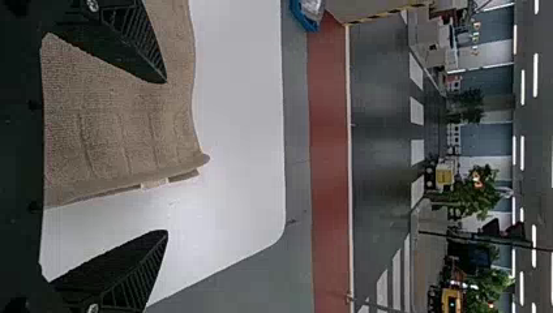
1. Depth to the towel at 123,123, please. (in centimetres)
25.0cm
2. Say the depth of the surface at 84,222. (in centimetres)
23.2cm
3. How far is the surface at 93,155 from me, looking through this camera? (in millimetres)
228mm
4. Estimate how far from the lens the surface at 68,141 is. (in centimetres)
21.6cm
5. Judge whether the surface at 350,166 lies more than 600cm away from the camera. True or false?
False
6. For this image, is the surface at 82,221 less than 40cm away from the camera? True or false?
True
